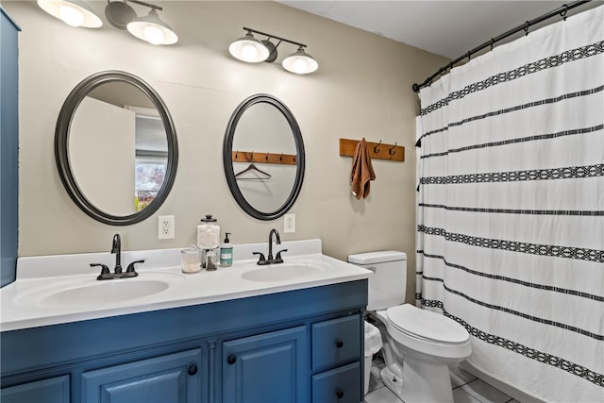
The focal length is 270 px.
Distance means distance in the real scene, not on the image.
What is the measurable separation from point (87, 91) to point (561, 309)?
2643 mm

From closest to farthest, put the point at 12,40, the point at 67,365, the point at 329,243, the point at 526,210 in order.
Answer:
the point at 67,365
the point at 12,40
the point at 526,210
the point at 329,243

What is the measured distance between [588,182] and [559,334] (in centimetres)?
78

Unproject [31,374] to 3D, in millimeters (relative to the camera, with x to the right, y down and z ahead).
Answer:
(-888, 567, 901)

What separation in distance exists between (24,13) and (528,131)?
8.63 ft

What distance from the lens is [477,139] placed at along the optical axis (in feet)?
5.92

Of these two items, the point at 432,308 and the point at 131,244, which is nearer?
the point at 131,244

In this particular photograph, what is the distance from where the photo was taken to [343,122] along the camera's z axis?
2.04 meters

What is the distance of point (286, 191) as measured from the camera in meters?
1.84

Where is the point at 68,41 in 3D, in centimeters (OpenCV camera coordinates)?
(-114, -79, 134)

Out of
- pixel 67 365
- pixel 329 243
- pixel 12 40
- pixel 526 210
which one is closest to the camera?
pixel 67 365

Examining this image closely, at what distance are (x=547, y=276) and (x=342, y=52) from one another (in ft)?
6.25

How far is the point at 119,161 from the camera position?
1455 mm

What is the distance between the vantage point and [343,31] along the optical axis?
6.72 feet

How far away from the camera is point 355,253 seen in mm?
2088

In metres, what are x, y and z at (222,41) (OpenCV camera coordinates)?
(-0.48, -0.97, 1.67)

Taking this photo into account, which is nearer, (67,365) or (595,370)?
(67,365)

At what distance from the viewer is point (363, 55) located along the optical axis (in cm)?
213

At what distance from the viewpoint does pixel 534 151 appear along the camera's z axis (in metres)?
1.52

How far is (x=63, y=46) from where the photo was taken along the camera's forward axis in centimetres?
134

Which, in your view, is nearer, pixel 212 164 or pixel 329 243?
pixel 212 164

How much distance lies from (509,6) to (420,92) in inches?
28.9

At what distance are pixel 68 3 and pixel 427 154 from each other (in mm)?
2368
